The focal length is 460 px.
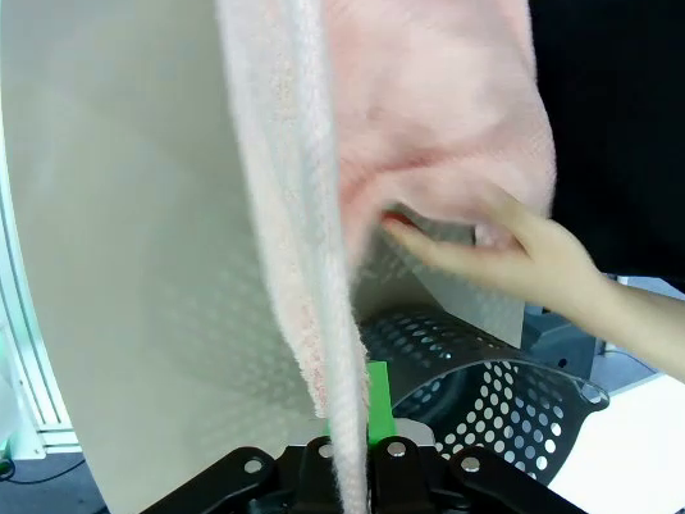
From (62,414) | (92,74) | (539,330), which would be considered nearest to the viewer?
(92,74)

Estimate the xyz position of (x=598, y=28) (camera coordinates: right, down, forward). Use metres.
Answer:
(0.281, -0.253, 0.413)

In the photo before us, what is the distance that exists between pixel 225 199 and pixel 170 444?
0.310 m

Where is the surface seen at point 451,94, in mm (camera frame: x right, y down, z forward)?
(109, -164, 439)

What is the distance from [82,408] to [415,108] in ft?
1.663

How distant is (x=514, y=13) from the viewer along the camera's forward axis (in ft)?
1.502

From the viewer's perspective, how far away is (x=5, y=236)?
1.735 ft

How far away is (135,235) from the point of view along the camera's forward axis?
1.459 ft

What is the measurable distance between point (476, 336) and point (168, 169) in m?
0.336

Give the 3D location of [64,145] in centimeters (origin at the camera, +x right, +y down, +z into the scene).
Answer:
(-28.1, -11.5, 40.2)

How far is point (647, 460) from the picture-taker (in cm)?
80.9

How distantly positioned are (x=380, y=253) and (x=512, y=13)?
320 millimetres

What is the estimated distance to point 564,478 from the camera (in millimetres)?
734

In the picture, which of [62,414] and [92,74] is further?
[62,414]

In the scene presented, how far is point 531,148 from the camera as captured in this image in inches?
18.44

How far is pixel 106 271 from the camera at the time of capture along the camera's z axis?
447 millimetres

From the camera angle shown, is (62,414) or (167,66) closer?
(167,66)

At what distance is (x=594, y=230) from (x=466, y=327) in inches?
8.35

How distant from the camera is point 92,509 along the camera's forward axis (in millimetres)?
1497

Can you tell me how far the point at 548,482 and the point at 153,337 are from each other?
463 mm

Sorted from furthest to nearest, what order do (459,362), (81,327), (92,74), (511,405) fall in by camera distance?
(511,405) > (81,327) > (92,74) > (459,362)

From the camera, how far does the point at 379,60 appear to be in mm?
425
